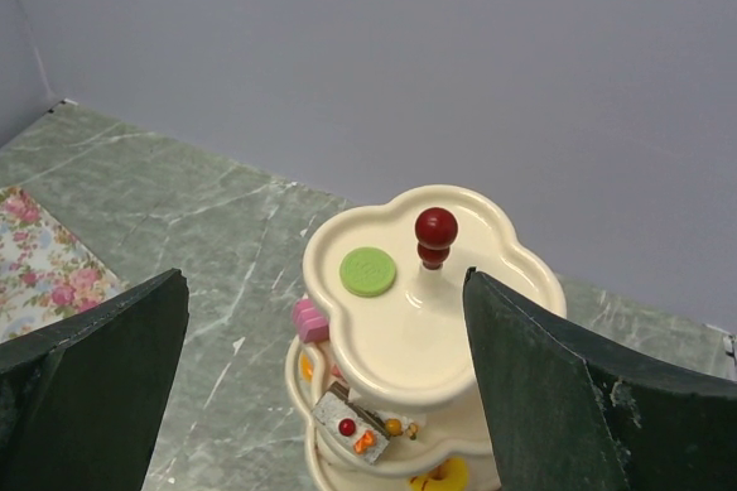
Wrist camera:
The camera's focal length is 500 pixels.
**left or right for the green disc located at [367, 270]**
right

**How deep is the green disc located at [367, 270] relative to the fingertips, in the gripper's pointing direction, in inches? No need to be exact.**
6 inches

